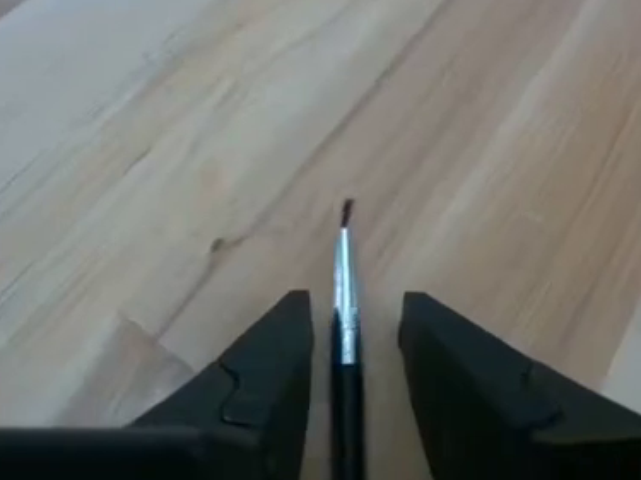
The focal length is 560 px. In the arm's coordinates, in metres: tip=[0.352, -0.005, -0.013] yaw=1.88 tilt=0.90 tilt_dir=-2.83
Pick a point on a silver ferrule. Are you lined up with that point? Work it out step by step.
Silver ferrule: at (346, 289)
Going straight down, the gripper lands at: (360, 321)
Error right in the image ≈ -0.003 m
Error up in the image ≈ 0.007 m
Image right, in the arm's axes = (cos(yaw), sin(yaw)) = (cos(1.88), sin(1.88)) = (-0.304, 0.953)
Image up, in the arm's axes = (-sin(yaw), cos(yaw)) = (-0.953, -0.304)
Move = error right · image right + error up · image up = -0.003 · (-0.304, 0.953) + 0.007 · (-0.953, -0.304) = (-0.006, -0.005) m
Target = tip + move = (0.352, -0.005) + (-0.006, -0.005) = (0.346, -0.010) m
Distance to move = √((-0.006)² + (-0.005)²) = 0.008 m
Lined up (within 0.02 m)? 0.008 < 0.02, so yes
